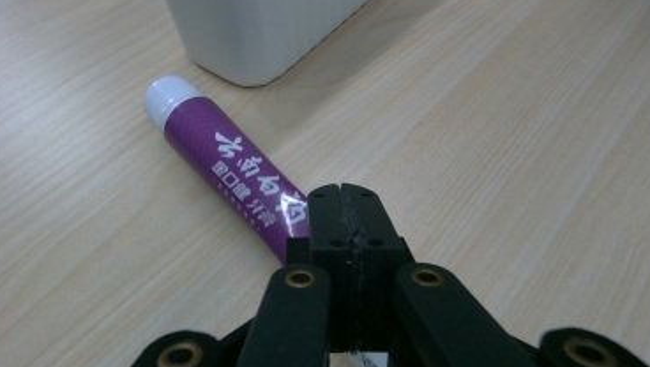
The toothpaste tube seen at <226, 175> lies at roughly 15.6cm from the camera.
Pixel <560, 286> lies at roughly 15.8cm from the camera.
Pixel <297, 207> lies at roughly 14.7cm from the camera.
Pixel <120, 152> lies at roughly 19.7cm from the camera.
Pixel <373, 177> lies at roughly 18.7cm from the camera.
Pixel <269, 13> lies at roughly 18.9cm from the camera.
